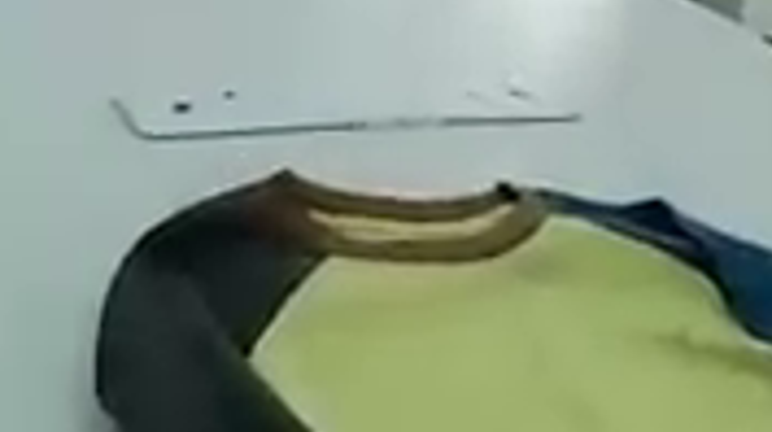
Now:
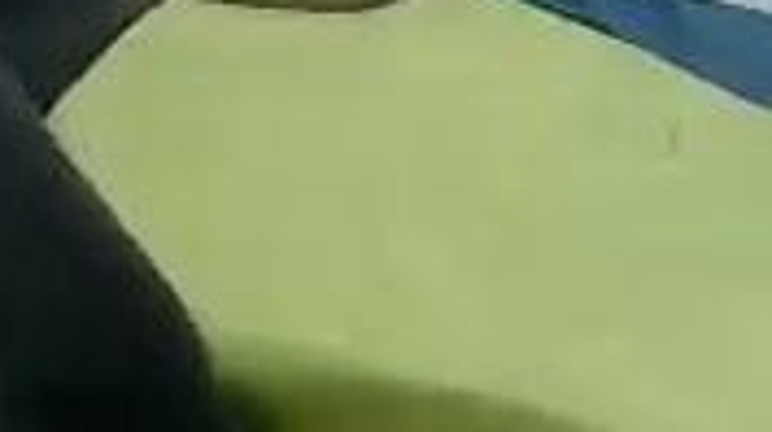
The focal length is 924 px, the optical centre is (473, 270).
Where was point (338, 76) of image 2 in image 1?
[471, 322]
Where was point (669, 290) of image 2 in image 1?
out of view
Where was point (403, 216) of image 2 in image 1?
out of view
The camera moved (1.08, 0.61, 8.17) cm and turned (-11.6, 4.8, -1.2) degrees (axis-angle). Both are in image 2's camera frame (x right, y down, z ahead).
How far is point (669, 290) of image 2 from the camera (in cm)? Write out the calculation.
Same point in image 1: out of view, so can't triangulate
Depth by eye ≈ 25.2 cm
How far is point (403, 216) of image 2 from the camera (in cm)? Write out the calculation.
Same point in image 1: out of view, so can't triangulate
Depth by eye ≈ 23.8 cm
